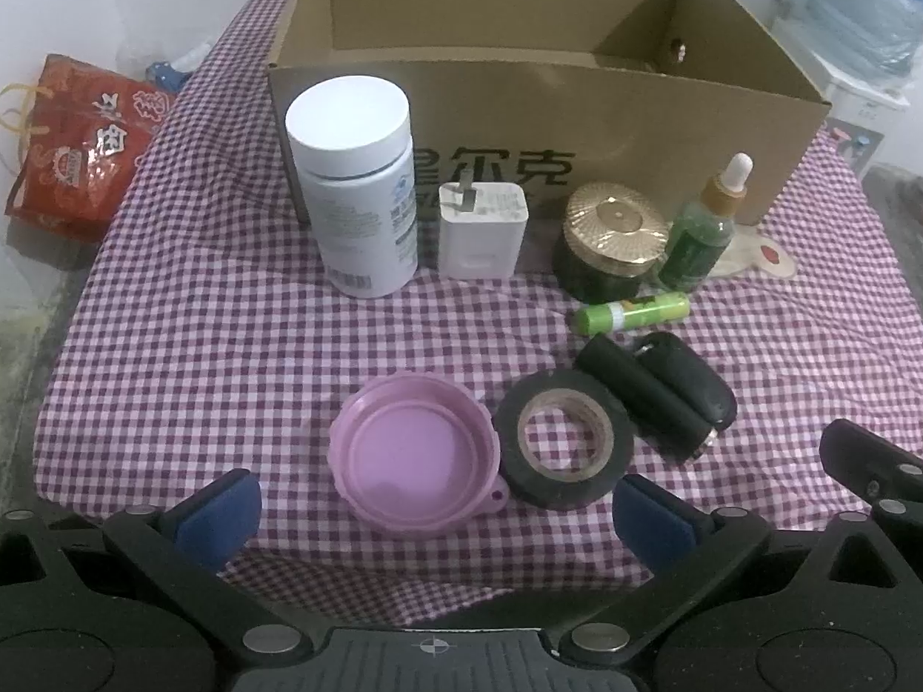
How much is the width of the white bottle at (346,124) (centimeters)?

Something like 4.8 centimeters.

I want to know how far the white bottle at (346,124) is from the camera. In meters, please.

0.207 meters or so.

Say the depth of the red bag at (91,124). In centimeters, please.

It's about 65.5 centimeters away.

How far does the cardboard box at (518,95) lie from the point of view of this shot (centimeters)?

Around 24.2 centimeters.

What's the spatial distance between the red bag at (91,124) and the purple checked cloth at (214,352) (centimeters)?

Best guess: 64.0 centimeters.

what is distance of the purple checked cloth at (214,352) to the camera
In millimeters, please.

Its depth is about 273 millimeters.

